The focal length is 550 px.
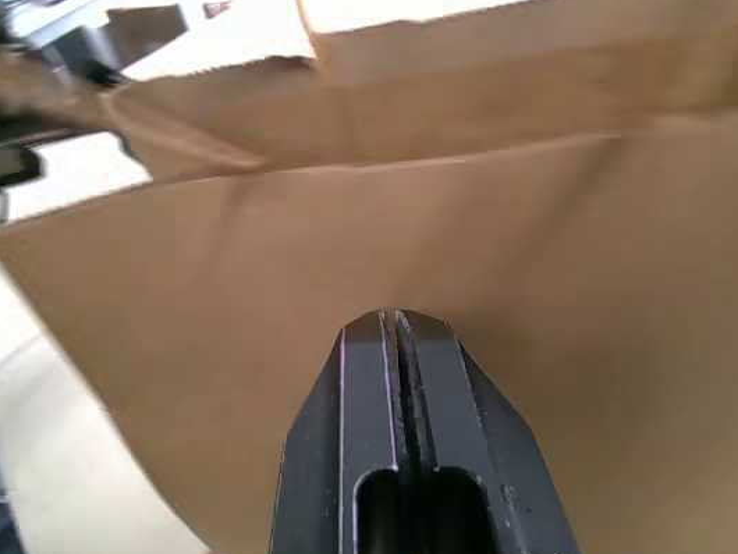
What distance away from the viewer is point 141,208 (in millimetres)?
103

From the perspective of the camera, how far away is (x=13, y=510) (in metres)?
0.233

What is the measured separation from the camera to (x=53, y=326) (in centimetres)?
11.6

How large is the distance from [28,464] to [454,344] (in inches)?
10.08

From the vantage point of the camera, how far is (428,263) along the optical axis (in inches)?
3.86

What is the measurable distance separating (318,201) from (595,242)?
47mm

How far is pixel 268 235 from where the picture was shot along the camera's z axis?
102mm

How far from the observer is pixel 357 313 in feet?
0.346

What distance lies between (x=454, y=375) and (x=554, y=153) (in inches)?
1.56

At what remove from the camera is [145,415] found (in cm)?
12.6

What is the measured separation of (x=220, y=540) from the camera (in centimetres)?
15.9

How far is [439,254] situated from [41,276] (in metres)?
0.081

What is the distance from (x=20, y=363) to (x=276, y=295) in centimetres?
27.3

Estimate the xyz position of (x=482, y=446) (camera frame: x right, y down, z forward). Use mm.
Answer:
(13, 20, 65)

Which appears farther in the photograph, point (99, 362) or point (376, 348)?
point (99, 362)

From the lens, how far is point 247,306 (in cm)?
11.0

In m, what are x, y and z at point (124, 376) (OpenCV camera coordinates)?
(-0.055, 0.022, 0.120)

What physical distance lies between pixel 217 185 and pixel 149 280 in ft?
0.085

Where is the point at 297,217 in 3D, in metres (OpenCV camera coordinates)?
(-0.013, -0.011, 0.099)
